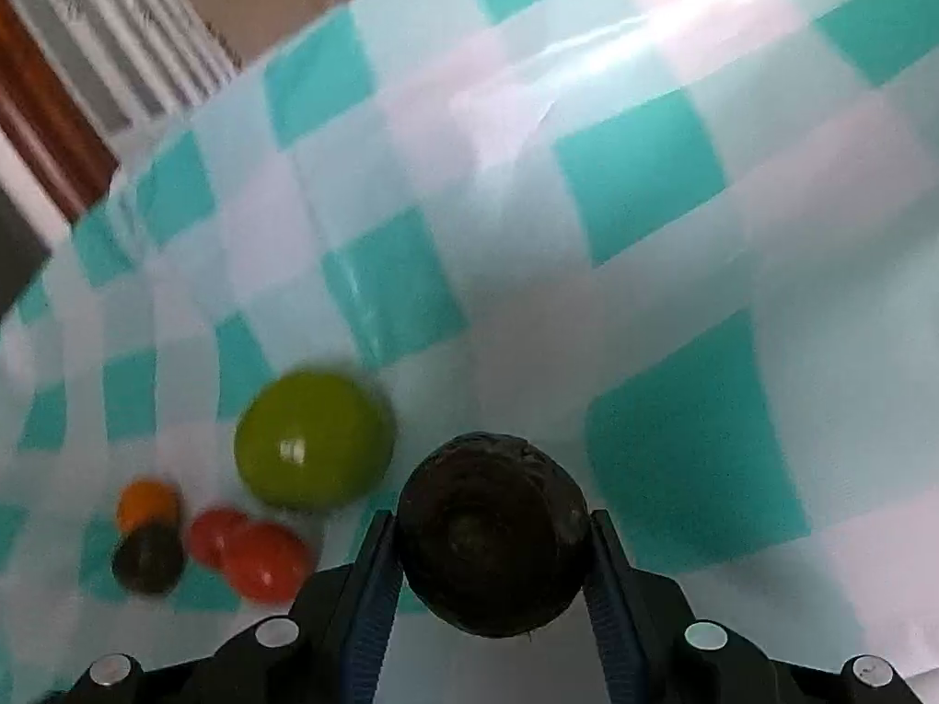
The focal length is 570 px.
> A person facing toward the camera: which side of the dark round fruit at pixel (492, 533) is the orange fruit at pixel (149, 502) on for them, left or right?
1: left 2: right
2
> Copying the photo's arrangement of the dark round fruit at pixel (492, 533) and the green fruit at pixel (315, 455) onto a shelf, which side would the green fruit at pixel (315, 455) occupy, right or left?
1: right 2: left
2
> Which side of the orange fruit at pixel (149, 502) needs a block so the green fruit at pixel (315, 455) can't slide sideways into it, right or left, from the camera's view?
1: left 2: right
2
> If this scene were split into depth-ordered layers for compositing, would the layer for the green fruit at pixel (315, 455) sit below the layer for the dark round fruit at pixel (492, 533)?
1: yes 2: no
1
